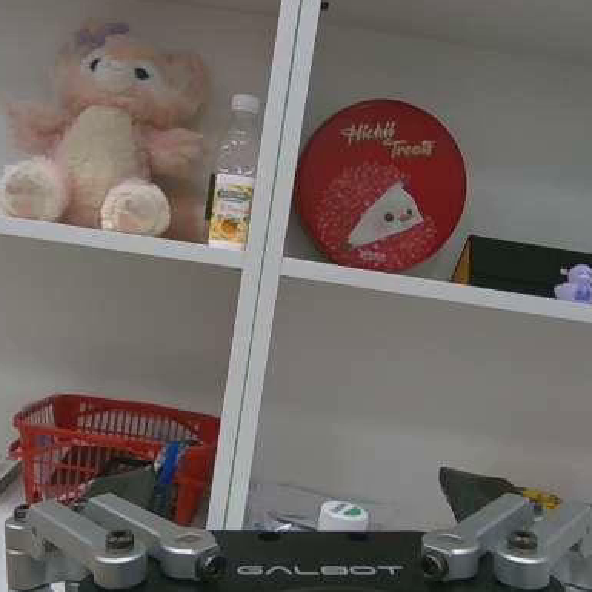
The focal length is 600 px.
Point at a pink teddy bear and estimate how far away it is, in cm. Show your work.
Location: (111, 136)
Opposite edges: (8, 112), (201, 139)
Apparent size = sqrt((201 - 8)^2 + (139 - 112)^2) = 195 px
Actual size ≈ 23.5 cm
Distance = focal length * actual size / apparent size = 600 * 23.5 / 195 = 72.3 cm
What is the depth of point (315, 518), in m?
0.750
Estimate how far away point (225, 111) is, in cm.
81.6
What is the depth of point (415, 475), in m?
0.880
